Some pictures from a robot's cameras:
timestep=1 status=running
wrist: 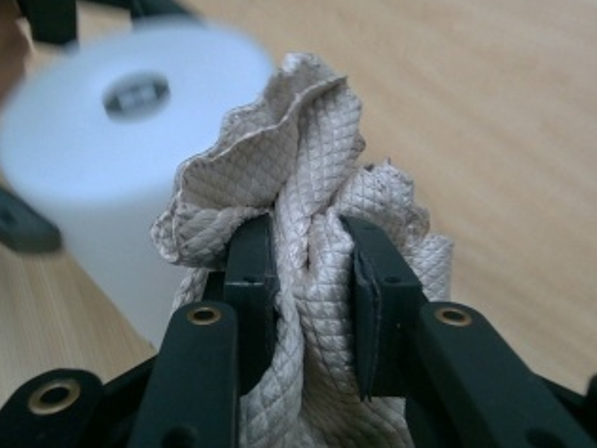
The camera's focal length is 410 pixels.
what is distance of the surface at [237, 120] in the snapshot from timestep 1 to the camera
90 mm
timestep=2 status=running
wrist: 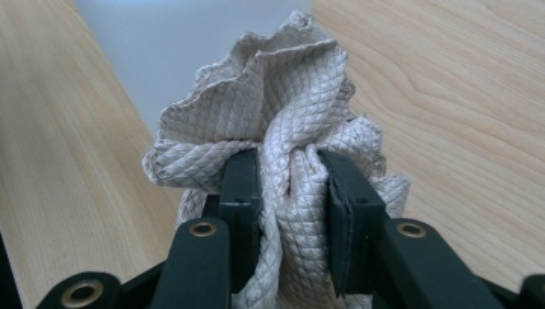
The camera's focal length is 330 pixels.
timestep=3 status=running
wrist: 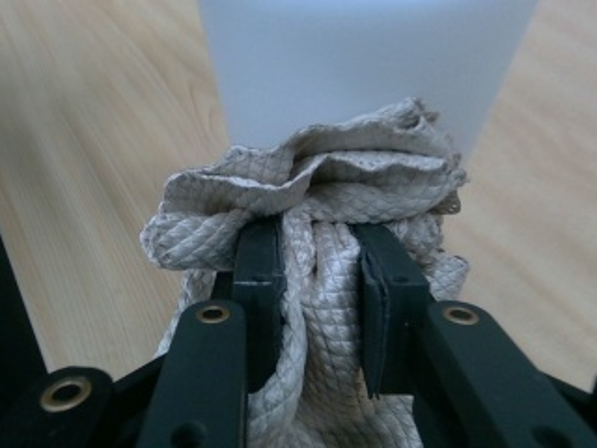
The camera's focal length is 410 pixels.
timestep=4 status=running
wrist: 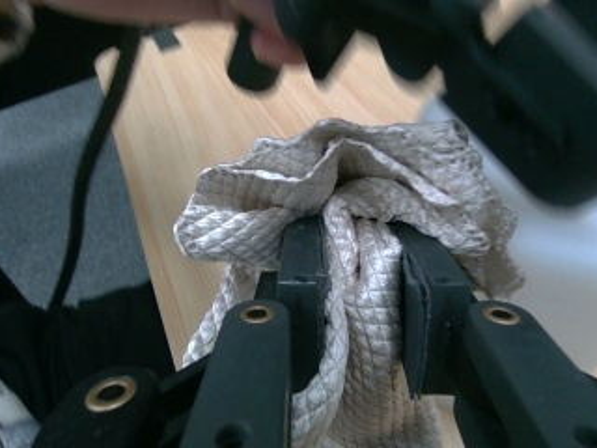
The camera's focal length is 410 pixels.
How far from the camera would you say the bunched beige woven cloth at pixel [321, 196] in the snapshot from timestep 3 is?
99 mm
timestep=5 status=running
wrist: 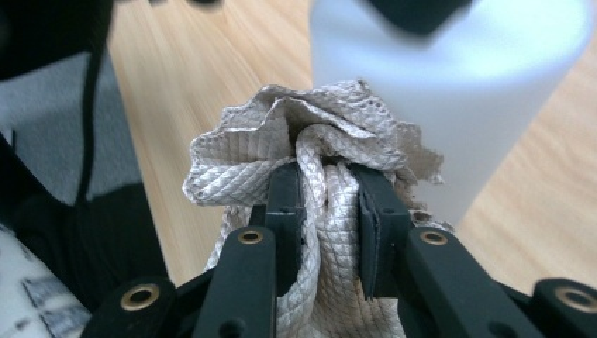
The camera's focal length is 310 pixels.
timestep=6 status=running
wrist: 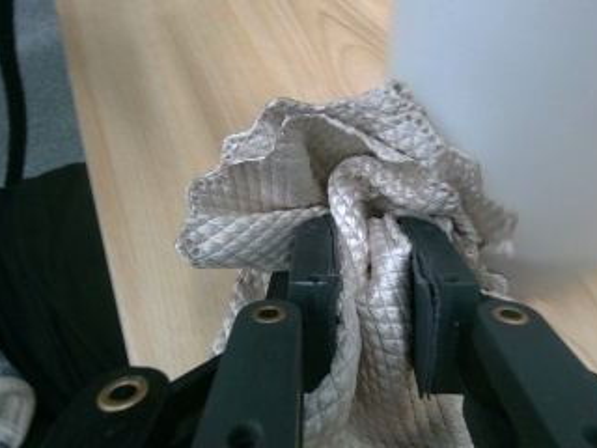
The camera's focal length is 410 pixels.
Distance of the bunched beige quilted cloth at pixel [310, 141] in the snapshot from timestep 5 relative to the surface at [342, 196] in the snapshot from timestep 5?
21 mm
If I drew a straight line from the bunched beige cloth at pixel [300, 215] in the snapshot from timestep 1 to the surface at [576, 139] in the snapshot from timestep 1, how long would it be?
236 mm
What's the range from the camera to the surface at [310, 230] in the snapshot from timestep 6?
95 mm
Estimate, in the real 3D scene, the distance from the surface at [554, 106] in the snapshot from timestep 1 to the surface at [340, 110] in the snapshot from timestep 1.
236 mm
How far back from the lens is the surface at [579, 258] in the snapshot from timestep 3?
174 mm
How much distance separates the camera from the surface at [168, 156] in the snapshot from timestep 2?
90 mm
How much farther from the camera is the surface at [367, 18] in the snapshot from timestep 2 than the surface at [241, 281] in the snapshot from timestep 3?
187 mm
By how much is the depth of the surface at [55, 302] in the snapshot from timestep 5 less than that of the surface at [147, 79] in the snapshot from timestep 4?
175 mm
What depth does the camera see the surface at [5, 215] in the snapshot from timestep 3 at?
199 mm
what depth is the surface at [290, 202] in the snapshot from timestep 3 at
98 mm
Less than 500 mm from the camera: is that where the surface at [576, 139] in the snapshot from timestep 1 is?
yes
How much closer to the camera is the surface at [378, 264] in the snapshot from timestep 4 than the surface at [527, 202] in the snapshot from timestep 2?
82 mm
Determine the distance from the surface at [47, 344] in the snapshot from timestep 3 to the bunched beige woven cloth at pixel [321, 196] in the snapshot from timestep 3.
138 mm
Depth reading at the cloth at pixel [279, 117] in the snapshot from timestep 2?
100 mm
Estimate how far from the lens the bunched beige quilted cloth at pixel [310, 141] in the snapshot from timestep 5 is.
97 mm
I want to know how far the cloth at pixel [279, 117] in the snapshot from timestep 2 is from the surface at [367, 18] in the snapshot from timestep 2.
202 mm
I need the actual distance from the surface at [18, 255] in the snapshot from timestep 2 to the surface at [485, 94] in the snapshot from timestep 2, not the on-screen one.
290 mm
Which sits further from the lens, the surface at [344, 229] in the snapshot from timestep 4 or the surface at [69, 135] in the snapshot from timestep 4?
the surface at [69, 135] in the snapshot from timestep 4
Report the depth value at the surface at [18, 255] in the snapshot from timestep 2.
174 mm
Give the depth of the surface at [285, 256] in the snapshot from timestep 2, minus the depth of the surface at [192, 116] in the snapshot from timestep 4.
-250 mm
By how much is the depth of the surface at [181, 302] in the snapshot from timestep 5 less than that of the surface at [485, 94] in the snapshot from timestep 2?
145 mm
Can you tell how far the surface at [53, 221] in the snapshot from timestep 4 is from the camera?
1207 mm
